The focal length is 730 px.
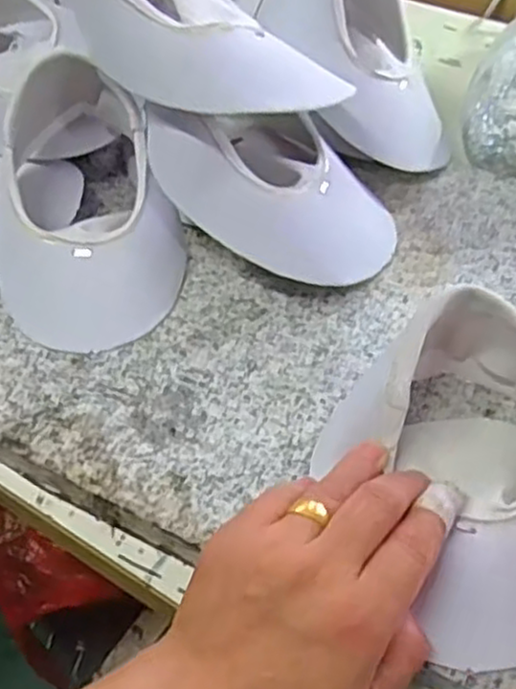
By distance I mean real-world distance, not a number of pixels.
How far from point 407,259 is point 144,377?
0.539 feet

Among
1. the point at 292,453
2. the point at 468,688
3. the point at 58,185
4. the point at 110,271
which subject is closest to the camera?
the point at 468,688

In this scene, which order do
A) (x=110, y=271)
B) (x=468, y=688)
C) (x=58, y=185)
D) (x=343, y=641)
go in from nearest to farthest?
(x=343, y=641), (x=468, y=688), (x=110, y=271), (x=58, y=185)

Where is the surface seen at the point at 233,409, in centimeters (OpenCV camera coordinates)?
(-1.3, 3.3, 36.5)

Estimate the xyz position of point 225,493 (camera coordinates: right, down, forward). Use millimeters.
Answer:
(-15, 69, 336)

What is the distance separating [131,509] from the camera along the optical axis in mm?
334

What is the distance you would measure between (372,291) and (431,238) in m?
0.055

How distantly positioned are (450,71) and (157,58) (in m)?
0.307

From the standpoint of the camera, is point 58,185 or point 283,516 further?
point 58,185

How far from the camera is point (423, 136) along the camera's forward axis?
460mm

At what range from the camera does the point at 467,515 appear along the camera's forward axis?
0.307 meters

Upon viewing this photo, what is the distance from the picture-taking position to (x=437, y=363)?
14.43 inches

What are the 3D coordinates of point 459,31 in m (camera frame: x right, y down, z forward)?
(0.161, -0.249, 0.623)

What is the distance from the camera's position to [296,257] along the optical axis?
1.296 ft

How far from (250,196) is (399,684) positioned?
0.788 ft

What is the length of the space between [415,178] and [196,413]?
21.2 centimetres

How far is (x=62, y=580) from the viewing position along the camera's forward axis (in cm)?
86.5

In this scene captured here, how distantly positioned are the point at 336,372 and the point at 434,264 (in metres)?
0.095

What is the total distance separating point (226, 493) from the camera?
1.101 feet

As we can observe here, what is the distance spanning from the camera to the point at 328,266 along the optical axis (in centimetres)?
40.4

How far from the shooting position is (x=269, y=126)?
0.457m

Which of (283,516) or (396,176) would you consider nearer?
(283,516)
